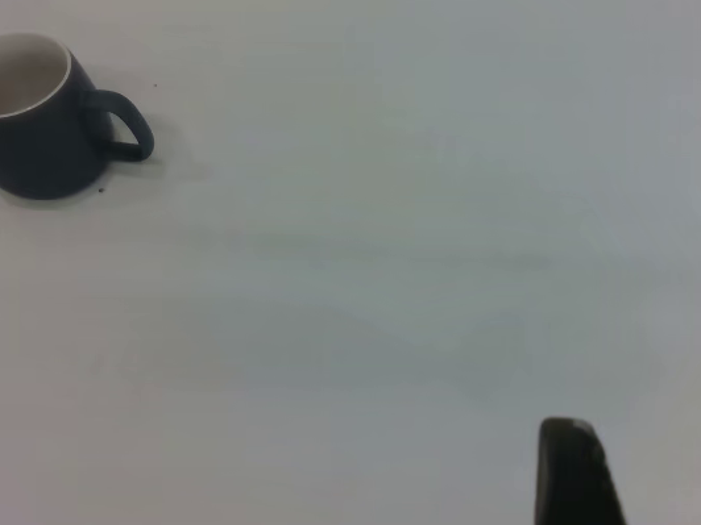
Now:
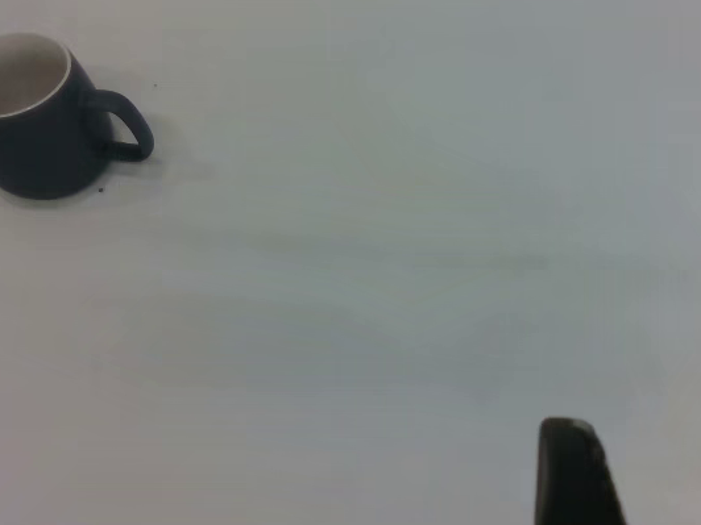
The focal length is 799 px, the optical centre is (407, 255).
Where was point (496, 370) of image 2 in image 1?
[495, 370]
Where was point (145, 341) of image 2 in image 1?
[145, 341]
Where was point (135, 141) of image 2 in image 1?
[135, 141]
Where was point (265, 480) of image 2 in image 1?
[265, 480]
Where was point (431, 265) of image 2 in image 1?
[431, 265]
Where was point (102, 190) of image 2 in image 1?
[102, 190]
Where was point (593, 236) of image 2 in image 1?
[593, 236]
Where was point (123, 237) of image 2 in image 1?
[123, 237]
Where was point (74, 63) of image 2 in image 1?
[74, 64]
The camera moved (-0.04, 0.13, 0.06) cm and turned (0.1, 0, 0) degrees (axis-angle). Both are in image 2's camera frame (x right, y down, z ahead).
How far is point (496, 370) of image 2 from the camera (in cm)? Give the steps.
In image 1: (495, 370)
Lens distortion: small
Corrected for the turn = (495, 370) rotated by (-0.1, 0, 0) degrees = (495, 371)
Disparity in x = 495 - 496 = -1 px, too small to triangulate
Depth: about 51.3 cm
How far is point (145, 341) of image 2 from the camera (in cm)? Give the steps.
In image 1: (145, 341)
Lens distortion: small
Corrected for the turn = (145, 341) rotated by (-0.1, 0, 0) degrees = (145, 342)
Disparity in y = 342 - 341 = 1 px, too small to triangulate
Depth: about 52.3 cm
